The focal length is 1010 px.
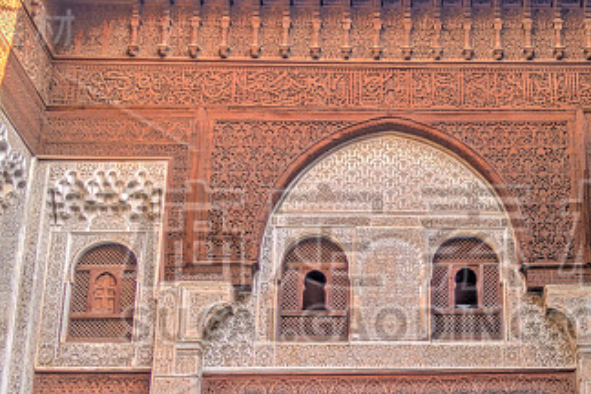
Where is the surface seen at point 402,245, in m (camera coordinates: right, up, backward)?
(0.75, -0.34, -7.06)

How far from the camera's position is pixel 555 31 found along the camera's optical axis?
7.48 m

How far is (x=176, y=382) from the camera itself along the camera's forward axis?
6651 mm

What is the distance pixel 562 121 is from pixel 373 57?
1475mm

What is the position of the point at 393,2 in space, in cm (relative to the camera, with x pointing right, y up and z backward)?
(74, 145, -764)

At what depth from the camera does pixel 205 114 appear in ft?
24.4

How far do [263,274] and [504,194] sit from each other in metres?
1.78

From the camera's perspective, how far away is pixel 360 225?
7.15 m

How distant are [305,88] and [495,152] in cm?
146

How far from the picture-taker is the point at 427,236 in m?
7.08

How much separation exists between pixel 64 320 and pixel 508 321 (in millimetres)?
3028

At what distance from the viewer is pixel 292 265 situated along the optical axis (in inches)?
279

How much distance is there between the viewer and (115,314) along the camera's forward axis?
7.01 m

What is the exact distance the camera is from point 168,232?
23.2 feet

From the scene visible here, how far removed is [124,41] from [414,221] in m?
2.54

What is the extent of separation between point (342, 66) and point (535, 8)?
1.54 m

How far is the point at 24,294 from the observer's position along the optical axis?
6.99 metres

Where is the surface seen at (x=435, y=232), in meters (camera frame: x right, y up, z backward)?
(0.99, -0.25, -7.10)
